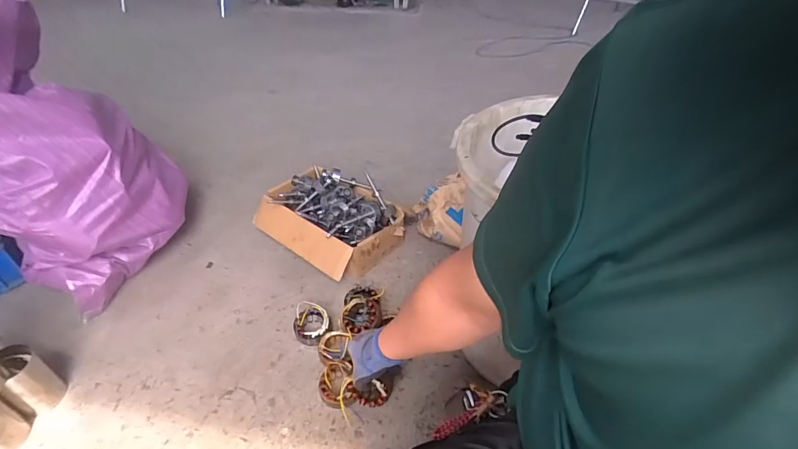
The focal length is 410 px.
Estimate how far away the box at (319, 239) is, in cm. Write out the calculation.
Opposite edges: (271, 188), (380, 262)
Physical size: about 37.1 cm
Size in pixels = sqrt((380 - 271)^2 + (262 - 188)^2) = 132 px
Distance = focal length * physical size / size in pixels = 410 * 37.1 / 132 = 115.2 cm
